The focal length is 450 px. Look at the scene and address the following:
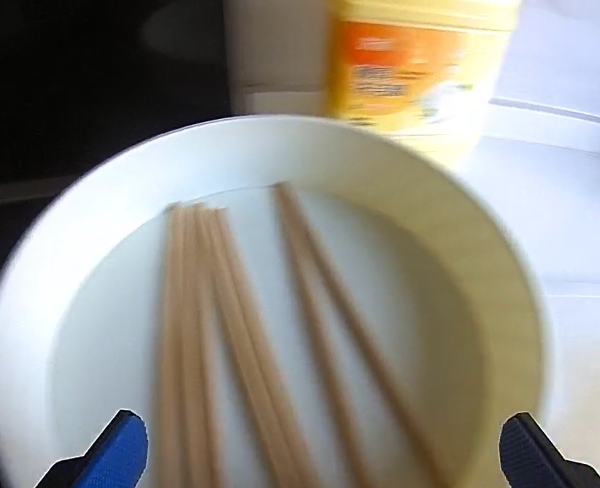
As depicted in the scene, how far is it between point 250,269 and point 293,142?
0.09 metres

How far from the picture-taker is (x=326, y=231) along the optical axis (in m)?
0.30

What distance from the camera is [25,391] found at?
200 millimetres

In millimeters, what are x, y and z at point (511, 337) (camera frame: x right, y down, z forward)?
(116, 50, 224)

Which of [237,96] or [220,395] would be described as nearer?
[220,395]

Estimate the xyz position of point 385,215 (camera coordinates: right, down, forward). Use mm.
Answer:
(60, -20, 316)

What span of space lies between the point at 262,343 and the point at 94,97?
235 millimetres

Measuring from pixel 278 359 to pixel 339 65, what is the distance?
0.21 metres

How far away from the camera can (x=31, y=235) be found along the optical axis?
22.8 centimetres

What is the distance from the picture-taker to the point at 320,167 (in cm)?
31.6

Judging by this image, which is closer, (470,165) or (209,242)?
(209,242)

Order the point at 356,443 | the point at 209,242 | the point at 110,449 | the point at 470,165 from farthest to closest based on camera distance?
the point at 470,165
the point at 209,242
the point at 356,443
the point at 110,449

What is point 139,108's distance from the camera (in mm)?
329

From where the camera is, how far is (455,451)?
20.7cm

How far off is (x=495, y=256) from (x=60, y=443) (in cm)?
26.9

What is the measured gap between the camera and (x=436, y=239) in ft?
0.95

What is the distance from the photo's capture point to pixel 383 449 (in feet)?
0.68

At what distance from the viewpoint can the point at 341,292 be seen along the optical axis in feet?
0.88

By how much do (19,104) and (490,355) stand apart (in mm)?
399

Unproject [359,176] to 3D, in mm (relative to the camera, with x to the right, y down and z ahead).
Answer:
(41, -48, 310)

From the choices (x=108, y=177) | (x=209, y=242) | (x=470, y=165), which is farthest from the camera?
(x=470, y=165)

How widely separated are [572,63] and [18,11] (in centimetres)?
50.1

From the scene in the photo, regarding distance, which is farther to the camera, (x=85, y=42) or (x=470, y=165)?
(x=470, y=165)
